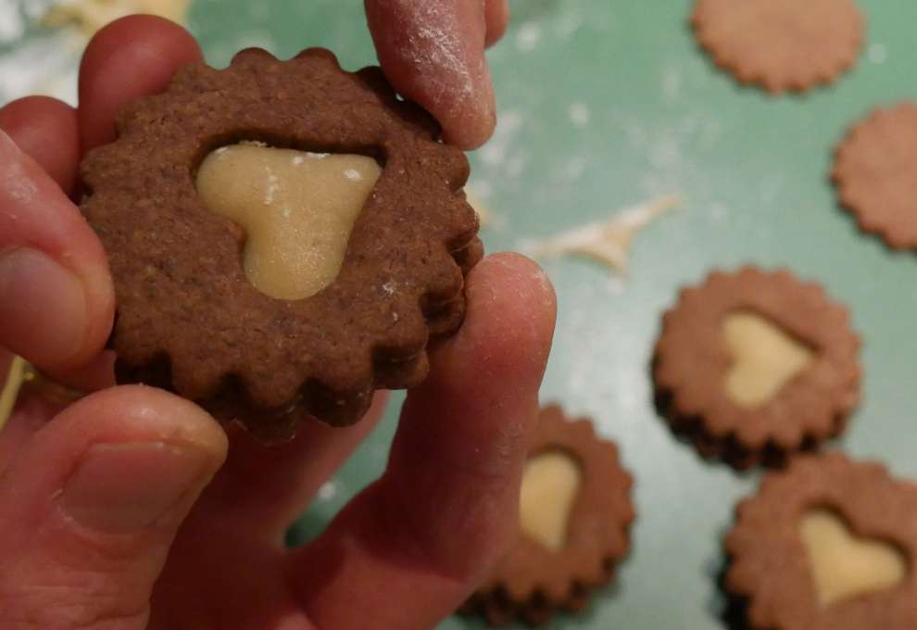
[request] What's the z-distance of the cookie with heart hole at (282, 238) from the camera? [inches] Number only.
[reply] 6.6
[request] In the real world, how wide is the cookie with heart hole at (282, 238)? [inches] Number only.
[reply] 1.9
